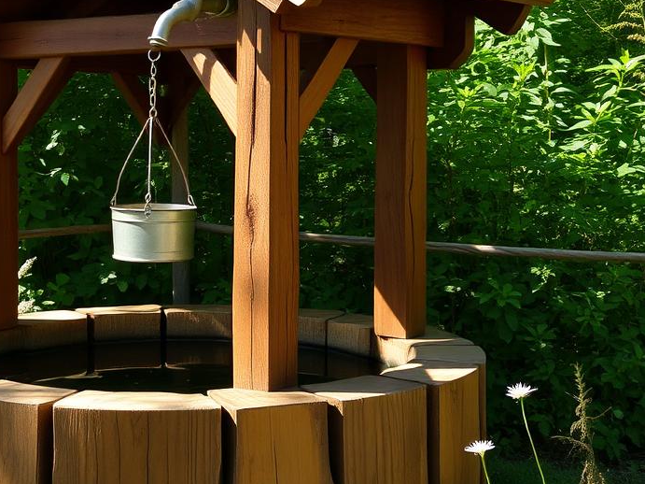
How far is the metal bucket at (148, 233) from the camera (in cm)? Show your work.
Opposite edges: (112, 233), (194, 233)
Actual size ≈ 28.8 cm
Apparent size = 194 - 112 = 82 px
Focal length ≈ 980 px
Depth = focal length · actual size / apparent size = 980 · 28.8 / 82 = 344.2 cm
